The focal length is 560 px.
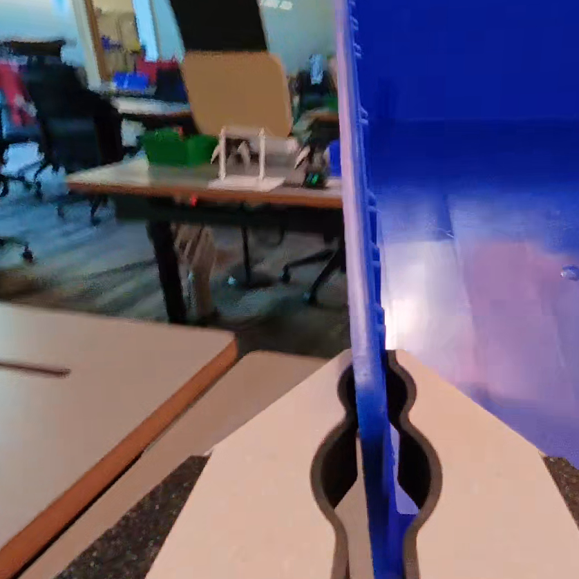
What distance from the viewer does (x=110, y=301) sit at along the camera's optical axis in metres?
3.171

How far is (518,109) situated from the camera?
338 mm

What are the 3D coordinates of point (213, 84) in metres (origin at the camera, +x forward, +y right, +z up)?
(1.989, -0.205, 0.604)

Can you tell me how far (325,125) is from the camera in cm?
233.5

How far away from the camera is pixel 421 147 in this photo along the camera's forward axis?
33.2 centimetres

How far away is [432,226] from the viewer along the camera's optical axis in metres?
0.286

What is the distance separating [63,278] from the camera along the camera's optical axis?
11.564 ft

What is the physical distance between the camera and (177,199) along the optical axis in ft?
7.253

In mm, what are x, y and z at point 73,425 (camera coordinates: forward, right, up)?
(632, -228, -155)

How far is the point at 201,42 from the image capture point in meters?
1.944

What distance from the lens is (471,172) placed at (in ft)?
1.027

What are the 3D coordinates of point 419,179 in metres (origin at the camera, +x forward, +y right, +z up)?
(0.312, 0.073, 0.056)
